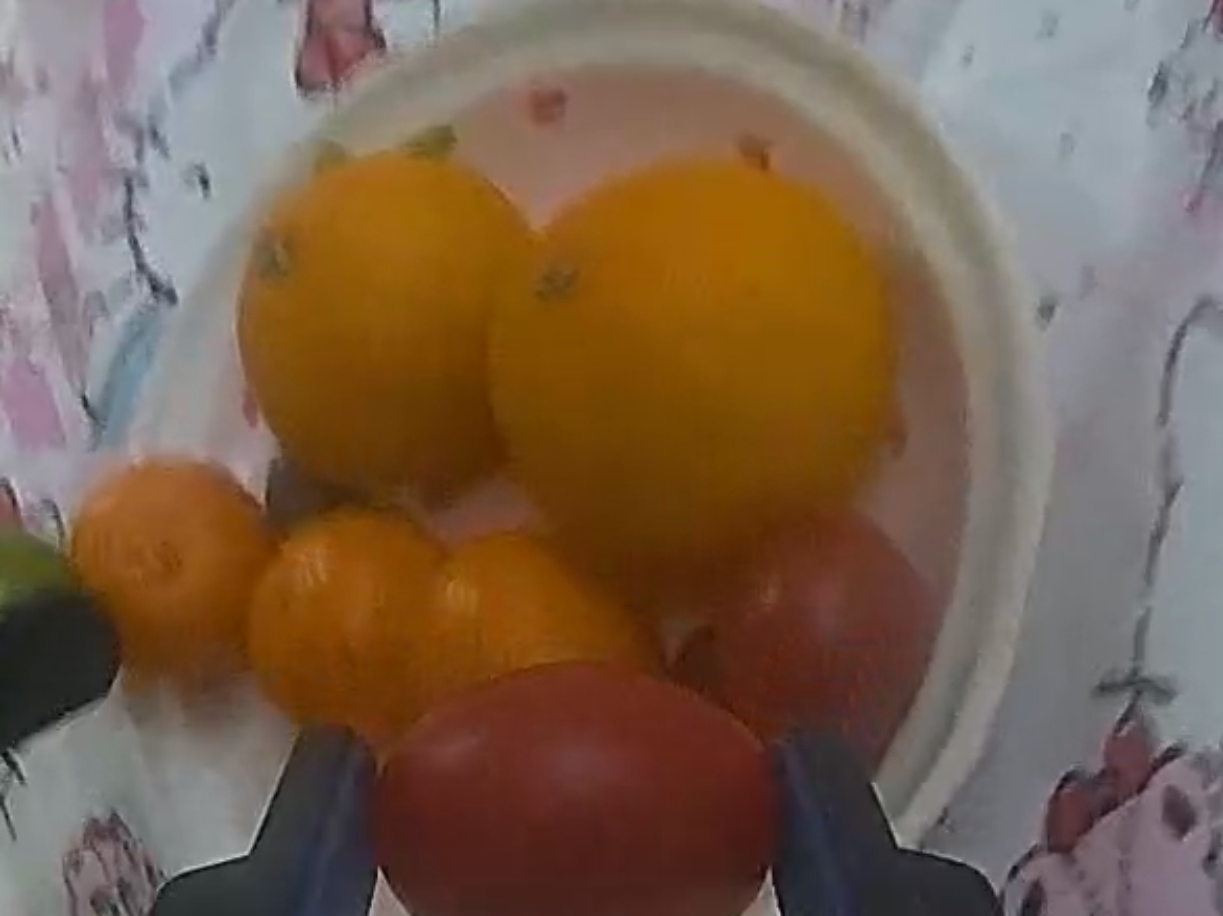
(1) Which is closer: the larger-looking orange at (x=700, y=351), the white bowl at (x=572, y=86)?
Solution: the larger-looking orange
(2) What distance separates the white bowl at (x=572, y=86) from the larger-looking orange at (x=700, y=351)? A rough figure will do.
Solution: 90 millimetres
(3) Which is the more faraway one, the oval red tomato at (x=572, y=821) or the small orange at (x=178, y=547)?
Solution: the small orange
